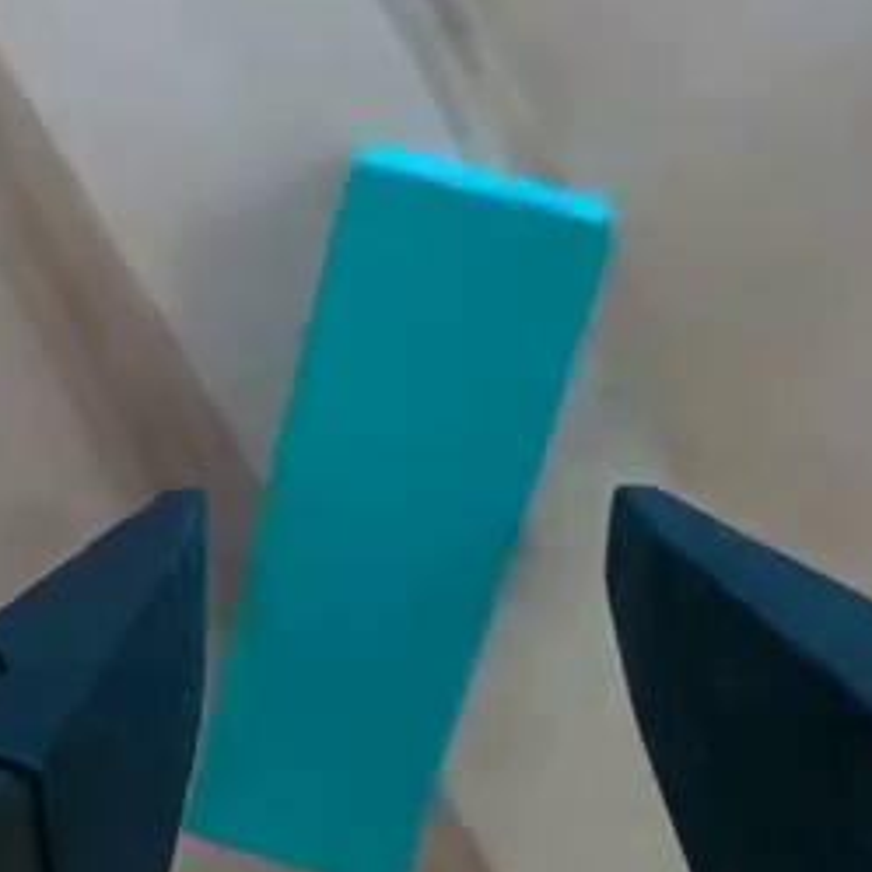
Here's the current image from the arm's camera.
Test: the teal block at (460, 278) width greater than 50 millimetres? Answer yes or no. no
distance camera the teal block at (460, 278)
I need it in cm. 10.2
